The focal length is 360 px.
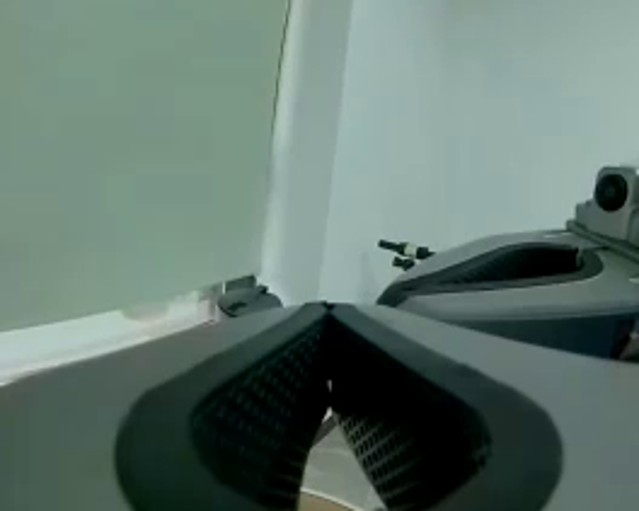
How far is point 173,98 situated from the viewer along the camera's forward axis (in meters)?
0.806

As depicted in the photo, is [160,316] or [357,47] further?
[160,316]

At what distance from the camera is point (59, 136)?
2.055 feet

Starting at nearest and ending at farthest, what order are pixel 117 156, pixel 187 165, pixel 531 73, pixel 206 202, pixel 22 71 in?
pixel 22 71, pixel 117 156, pixel 187 165, pixel 206 202, pixel 531 73

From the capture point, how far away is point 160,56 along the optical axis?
73.9cm

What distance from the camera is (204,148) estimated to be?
939 millimetres

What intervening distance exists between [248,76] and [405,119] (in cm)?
74.7

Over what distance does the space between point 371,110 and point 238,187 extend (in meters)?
0.530

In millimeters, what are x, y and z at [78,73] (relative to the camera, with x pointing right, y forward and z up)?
(-502, 605, 334)

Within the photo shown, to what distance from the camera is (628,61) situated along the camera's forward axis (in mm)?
1367

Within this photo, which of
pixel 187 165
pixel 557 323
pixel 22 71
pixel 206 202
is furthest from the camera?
pixel 206 202

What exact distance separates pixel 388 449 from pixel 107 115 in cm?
83.6

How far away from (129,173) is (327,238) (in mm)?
604

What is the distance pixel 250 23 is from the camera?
35.84 inches

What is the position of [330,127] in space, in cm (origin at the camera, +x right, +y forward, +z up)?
(3.2, 105.2, 38.1)

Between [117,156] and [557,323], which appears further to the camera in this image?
[117,156]

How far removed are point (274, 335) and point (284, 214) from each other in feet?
3.634

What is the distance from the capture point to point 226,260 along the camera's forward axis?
3.721ft

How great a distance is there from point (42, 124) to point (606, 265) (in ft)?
2.742

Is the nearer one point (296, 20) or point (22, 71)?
point (22, 71)

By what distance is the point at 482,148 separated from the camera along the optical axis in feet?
6.071

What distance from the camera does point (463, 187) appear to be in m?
1.952

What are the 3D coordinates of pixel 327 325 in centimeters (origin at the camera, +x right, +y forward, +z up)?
(0.2, 11.3, -2.1)
